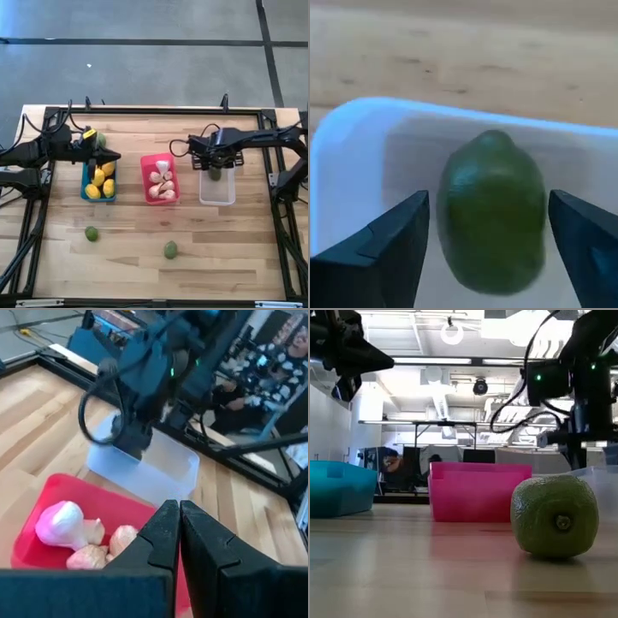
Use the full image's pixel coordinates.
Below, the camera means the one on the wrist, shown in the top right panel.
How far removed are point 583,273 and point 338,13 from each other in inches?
5.75

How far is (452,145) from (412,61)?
0.152 feet

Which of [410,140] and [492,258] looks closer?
[492,258]

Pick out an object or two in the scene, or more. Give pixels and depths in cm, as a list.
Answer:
- green lime (491, 210): 10.3 cm

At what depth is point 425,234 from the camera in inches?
3.77

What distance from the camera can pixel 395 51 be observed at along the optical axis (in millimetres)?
135

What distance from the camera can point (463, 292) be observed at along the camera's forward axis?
0.168m

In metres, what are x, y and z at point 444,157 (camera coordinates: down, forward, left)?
(0.002, 0.148, 0.010)

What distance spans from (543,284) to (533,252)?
0.255 feet

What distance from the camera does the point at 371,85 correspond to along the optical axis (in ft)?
0.451

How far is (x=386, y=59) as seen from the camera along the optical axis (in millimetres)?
135

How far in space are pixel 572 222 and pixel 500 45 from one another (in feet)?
0.300

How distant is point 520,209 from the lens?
10.4 centimetres

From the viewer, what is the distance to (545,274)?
16.8 centimetres

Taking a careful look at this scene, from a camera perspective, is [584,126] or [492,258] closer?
[492,258]

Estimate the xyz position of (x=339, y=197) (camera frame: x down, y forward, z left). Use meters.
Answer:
(0.023, 0.150, 0.067)

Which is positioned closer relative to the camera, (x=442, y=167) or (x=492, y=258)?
(x=492, y=258)

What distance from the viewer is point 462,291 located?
16.7 centimetres
